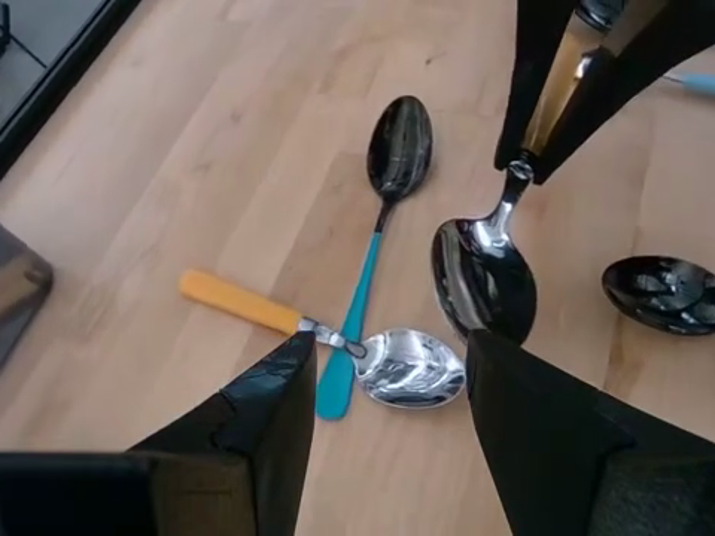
The end effector points straight at the silver-bowled orange-handled spoon seen at 404,369 after shifting 2 cm to the right and 7 cm down.
The silver-bowled orange-handled spoon seen at 404,369 sits 23 cm from the camera.
Along the gripper's pointing direction, the black-bowled spoon seen at 672,291 lies ahead of the fingertips by 11 cm.
The left-right offset of the black-bowled spoon seen at 672,291 with respect to the end effector is 14 cm to the right.
